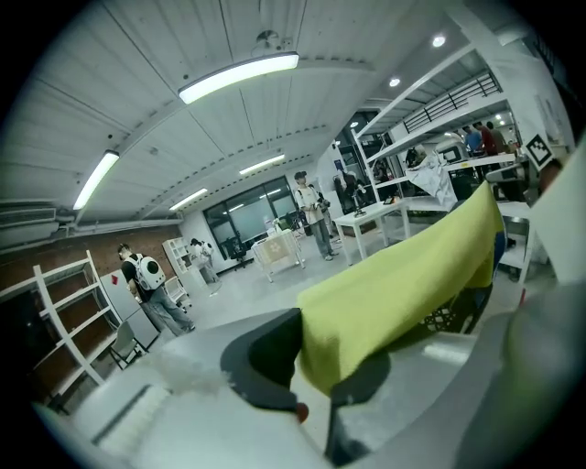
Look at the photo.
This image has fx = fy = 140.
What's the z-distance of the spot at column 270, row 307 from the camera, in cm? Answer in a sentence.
The distance between the lens and the spot at column 270, row 307 is 180.0 cm.
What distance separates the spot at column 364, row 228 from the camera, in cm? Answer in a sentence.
Along the camera's viewing axis, the spot at column 364, row 228 is 316.8 cm out.
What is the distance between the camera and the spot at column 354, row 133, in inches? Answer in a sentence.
Relative to the camera, the spot at column 354, row 133 sits at a depth of 66.0 in.
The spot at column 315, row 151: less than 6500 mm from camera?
yep
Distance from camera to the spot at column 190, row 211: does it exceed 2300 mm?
yep
